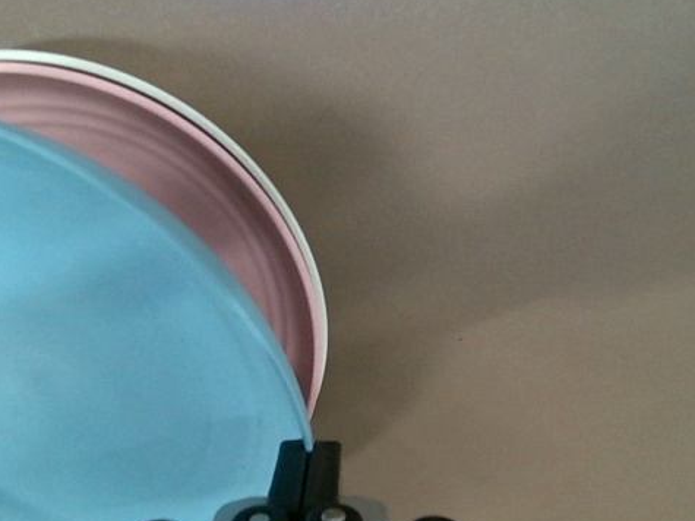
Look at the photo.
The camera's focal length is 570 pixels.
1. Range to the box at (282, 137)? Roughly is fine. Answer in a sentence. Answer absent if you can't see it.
absent
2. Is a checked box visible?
No.
3. Could you figure out which of the point at (106, 490) and the point at (508, 471) is farther away? Tell me briefly.
Probably the point at (508, 471).
4. Let me know the depth of the pink plate at (193, 182). Roughly is fine. Tell me briefly. Answer absent if you can't see it.
Looks like 0.19 m.
